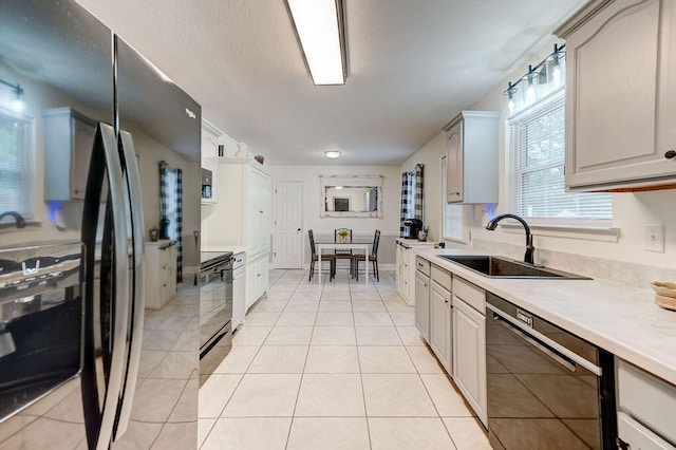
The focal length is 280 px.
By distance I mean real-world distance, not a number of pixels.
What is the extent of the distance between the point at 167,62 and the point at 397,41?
184cm

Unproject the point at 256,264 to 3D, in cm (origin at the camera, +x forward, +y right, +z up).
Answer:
(366, -107, -52)

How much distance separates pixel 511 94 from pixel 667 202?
1.49 m

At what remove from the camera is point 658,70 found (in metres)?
1.03

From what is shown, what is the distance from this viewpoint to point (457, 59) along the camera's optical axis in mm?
2244

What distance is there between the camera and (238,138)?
4566 millimetres

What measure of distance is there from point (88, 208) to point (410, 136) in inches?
170

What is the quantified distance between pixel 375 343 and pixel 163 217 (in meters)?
2.32

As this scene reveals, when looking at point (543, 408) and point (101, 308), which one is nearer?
point (101, 308)

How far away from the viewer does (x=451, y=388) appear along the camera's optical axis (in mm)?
2023

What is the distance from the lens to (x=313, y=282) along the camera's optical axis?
17.4 ft

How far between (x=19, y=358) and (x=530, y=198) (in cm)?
278

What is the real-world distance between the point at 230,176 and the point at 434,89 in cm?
240

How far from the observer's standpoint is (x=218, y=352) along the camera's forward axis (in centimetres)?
231

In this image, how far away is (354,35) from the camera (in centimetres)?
196

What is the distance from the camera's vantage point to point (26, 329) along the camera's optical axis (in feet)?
1.75

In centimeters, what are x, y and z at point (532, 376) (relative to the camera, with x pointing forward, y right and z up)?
(116, 80, -62)

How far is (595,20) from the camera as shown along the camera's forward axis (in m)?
1.26

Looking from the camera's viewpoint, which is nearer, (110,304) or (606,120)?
(110,304)

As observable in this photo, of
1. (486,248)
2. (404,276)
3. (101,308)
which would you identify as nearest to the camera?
(101,308)

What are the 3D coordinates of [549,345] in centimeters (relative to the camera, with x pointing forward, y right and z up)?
(106, 80, -45)

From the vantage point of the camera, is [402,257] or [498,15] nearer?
[498,15]

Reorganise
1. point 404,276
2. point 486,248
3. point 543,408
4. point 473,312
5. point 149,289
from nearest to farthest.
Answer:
point 149,289, point 543,408, point 473,312, point 486,248, point 404,276
